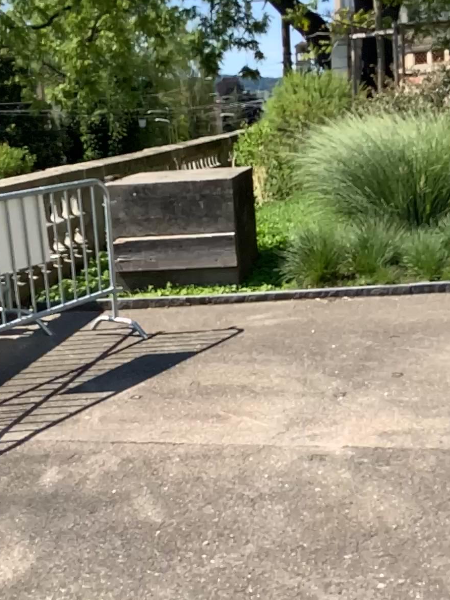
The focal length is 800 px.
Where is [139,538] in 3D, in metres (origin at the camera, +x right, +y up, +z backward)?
(-0.31, -0.87, -2.90)

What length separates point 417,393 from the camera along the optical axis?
3919 mm

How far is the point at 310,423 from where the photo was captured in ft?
12.2

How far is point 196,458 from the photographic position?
3.53 metres

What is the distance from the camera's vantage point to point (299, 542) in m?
2.74

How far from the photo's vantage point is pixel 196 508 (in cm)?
308

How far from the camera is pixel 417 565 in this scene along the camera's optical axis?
2508mm

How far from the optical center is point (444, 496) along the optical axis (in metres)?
2.94

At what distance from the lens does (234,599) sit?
2453mm

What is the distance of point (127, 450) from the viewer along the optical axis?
12.1 ft
